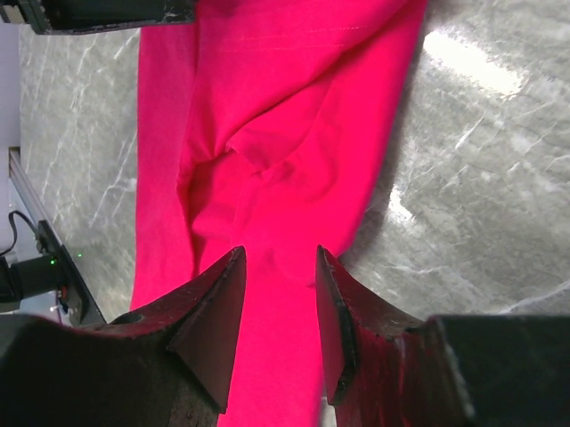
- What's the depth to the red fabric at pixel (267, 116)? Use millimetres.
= 214
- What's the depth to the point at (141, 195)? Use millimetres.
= 357
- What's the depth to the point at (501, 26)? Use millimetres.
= 144
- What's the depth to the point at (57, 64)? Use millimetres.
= 462
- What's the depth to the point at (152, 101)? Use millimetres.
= 311
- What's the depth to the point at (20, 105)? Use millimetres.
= 653
